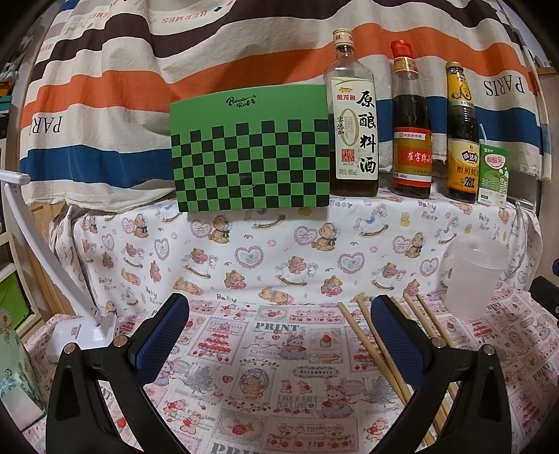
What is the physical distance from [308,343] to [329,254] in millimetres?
114

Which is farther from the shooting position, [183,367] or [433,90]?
[433,90]

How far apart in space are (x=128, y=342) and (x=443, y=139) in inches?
16.91

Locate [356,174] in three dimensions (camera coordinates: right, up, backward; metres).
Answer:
(0.101, 0.076, -0.259)

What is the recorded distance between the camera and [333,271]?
0.904 feet

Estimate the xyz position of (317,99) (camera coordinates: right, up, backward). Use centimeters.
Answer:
(4.0, 13.5, -18.3)

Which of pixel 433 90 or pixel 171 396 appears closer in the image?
pixel 171 396

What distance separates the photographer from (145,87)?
221 mm

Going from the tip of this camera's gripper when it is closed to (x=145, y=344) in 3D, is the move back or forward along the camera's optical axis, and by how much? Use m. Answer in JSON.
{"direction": "back", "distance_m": 0.067}

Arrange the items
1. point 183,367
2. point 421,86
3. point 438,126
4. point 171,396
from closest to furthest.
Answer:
point 171,396
point 183,367
point 421,86
point 438,126

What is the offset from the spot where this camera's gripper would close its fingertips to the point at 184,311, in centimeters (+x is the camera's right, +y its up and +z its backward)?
(-4.9, -0.6, 3.1)

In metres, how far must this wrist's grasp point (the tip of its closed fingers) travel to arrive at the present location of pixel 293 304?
0.18

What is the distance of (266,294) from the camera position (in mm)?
294

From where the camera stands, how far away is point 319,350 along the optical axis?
0.682ft

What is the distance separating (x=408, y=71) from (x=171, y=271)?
18.26 inches

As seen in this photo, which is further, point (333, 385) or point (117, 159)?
point (117, 159)

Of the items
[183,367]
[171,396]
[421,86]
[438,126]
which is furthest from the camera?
[438,126]

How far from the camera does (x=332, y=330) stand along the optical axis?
0.778 feet

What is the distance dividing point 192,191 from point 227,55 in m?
0.21

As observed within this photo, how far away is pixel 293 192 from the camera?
0.22m

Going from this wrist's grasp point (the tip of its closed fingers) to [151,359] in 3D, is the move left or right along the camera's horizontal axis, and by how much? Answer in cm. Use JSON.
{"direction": "left", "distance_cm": 5.0}

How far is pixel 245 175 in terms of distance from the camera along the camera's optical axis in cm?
21.7

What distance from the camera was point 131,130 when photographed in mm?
242

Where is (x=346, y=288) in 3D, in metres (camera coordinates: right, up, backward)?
(0.095, -0.077, -0.282)

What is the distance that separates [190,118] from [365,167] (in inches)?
8.65

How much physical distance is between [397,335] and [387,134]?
0.29 meters

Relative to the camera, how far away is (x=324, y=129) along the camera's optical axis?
0.20 meters
